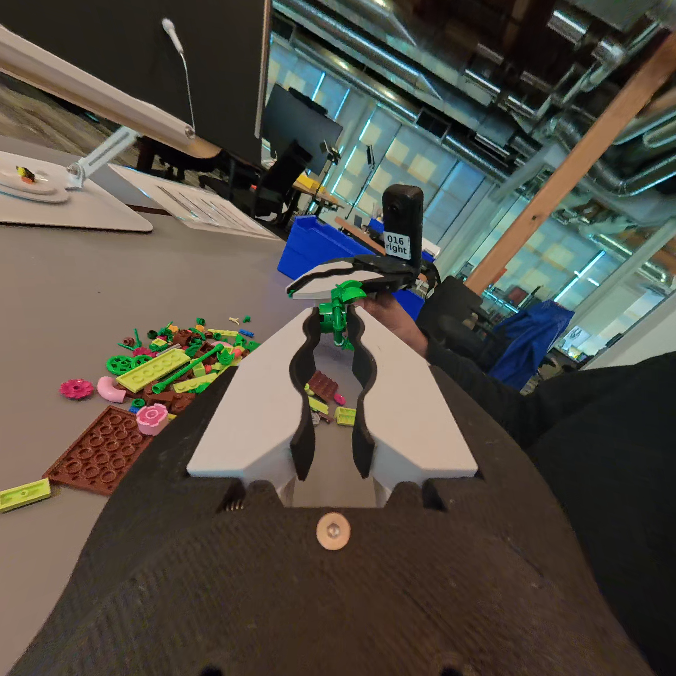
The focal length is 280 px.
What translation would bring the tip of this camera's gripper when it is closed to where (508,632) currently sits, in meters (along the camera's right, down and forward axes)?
(0.024, 0.056, -0.113)

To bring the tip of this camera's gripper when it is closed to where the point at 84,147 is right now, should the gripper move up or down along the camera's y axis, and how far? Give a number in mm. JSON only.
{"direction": "up", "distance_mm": 1693}

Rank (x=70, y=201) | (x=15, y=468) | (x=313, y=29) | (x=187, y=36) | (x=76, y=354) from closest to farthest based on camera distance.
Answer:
(x=15, y=468), (x=76, y=354), (x=187, y=36), (x=70, y=201), (x=313, y=29)

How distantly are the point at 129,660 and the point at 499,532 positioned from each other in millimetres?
61

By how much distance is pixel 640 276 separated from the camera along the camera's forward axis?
3.665 m

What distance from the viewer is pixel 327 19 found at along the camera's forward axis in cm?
409.6

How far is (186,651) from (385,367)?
0.074m

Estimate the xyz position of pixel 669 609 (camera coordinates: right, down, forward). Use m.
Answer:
(0.195, 0.160, 0.167)

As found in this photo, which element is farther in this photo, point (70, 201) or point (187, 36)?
point (70, 201)

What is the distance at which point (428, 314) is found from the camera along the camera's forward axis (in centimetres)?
273.8

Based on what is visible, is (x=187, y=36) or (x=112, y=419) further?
(x=187, y=36)

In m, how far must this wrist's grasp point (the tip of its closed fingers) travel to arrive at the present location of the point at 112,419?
0.150

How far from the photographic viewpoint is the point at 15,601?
0.105m

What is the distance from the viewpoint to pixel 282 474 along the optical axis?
2.72 inches

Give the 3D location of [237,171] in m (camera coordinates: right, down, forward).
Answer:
(-0.772, -1.282, 2.186)

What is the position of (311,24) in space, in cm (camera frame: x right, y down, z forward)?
(-42.0, -488.5, 441.9)

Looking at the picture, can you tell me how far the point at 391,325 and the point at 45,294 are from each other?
12.62 inches

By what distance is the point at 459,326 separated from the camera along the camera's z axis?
2228 mm

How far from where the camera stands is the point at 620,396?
28.9cm

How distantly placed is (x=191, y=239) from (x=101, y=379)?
332 millimetres

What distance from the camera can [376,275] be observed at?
0.993ft

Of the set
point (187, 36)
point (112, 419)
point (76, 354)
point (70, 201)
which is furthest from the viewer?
point (70, 201)

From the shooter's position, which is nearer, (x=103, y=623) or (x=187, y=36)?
(x=103, y=623)

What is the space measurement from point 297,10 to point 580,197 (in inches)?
201.05

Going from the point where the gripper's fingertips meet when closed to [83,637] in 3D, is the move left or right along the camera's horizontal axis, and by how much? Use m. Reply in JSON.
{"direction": "left", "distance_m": 0.035}

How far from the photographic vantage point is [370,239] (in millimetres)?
1747

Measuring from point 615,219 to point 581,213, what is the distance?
0.678 metres
